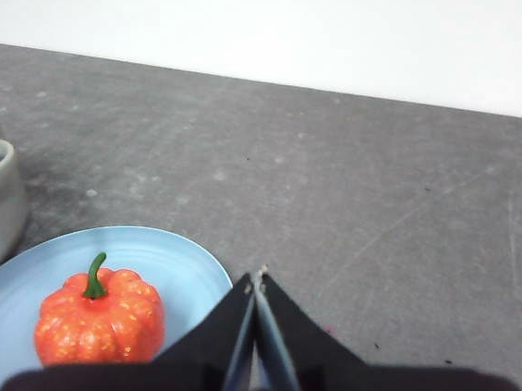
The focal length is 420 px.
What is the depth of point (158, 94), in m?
0.694
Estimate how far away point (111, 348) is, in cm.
25.1
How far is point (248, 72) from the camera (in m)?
0.780
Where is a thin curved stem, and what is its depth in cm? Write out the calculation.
Position in the image: (94, 274)
Opposite edges: (94, 258), (94, 299)
Size in pixels = 299 − 258 = 41 px
Physical size ≈ 2.6 cm
Distance from the camera = focal length × physical size / size in pixels = 420 × 2.6 / 41 = 26.6 cm
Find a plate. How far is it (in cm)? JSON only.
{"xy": [185, 270], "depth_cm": 36.4}
